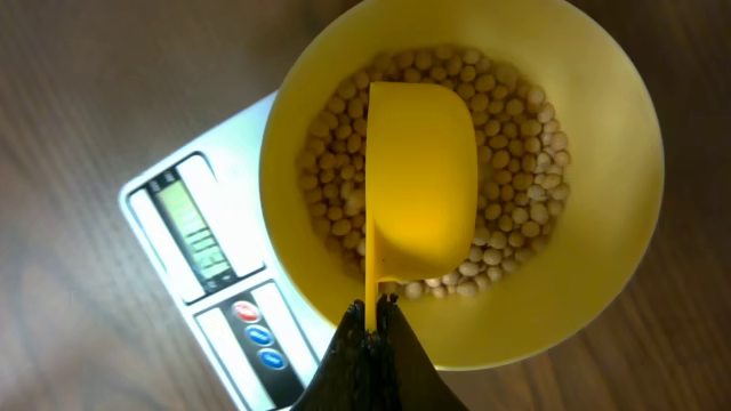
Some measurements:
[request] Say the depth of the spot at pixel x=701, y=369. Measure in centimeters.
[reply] Roughly 19.6 cm.
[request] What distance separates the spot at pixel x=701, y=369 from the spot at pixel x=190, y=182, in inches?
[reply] approx 11.2 in
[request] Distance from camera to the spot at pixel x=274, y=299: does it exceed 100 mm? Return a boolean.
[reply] true
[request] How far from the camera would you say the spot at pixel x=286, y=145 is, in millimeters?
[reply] Its depth is about 157 mm.
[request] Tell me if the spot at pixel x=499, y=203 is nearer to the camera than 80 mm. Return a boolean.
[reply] false
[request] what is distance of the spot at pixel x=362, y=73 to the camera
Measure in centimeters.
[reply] 16.5 cm, roughly.
